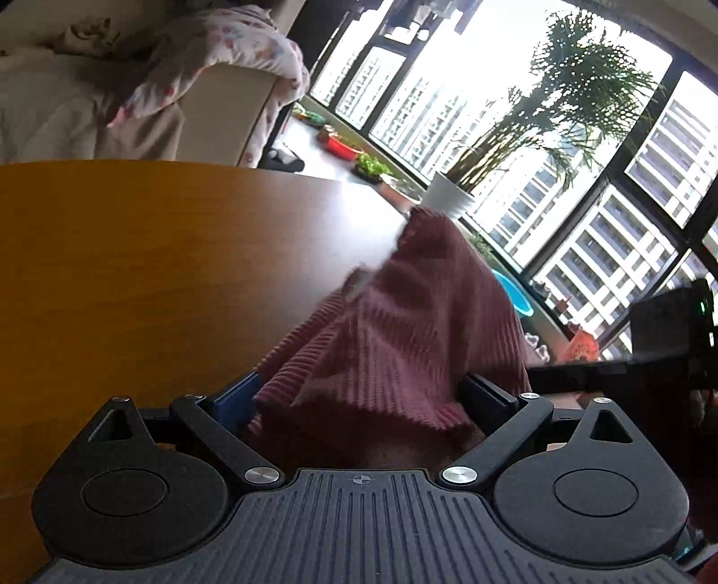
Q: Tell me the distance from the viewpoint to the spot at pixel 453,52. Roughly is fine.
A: About 210 cm.
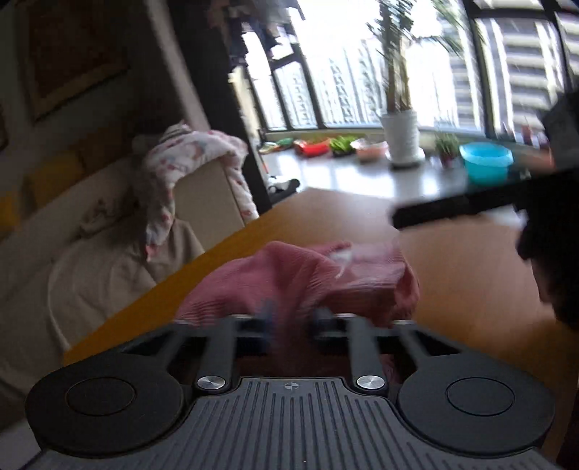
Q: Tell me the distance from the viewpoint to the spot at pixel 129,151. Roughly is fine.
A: About 127 cm.
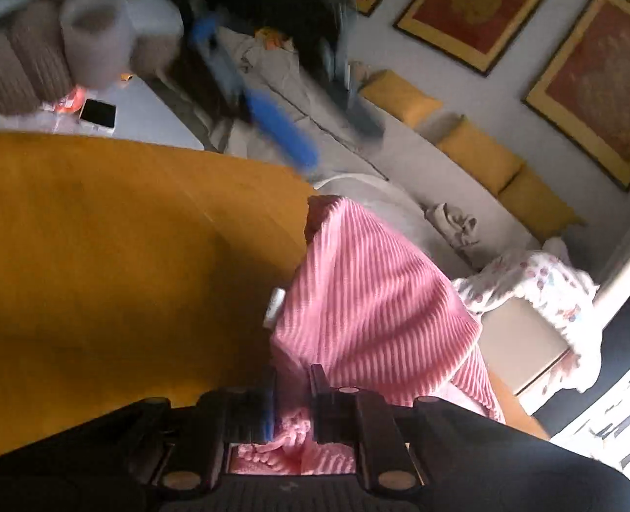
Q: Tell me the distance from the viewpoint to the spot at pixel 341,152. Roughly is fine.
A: About 146 cm.
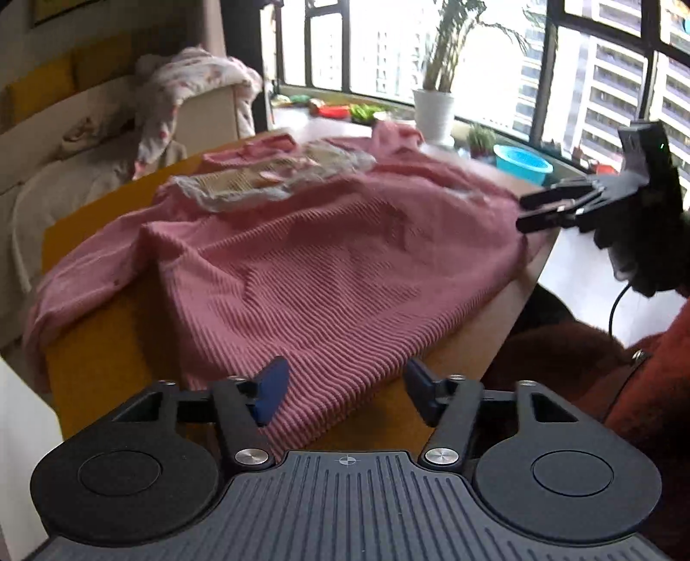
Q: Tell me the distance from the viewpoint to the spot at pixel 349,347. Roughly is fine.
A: About 18 cm.
